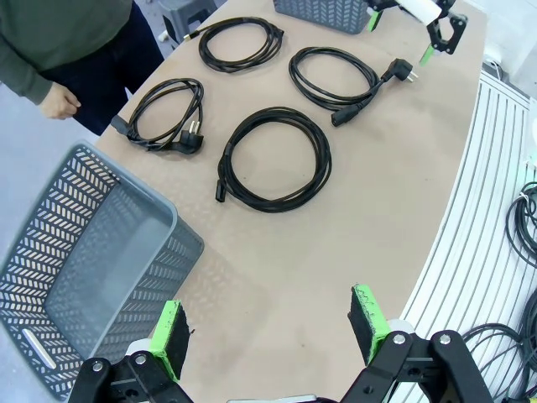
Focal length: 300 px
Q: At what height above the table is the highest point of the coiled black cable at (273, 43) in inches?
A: 0.6 inches.
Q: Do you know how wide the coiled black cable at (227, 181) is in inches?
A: 6.4 inches.
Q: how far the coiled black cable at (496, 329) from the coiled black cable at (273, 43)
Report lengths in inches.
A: 28.8 inches.
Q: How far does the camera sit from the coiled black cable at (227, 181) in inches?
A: 17.2 inches.
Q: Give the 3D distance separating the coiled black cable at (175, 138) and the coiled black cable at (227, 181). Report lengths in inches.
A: 5.2 inches.
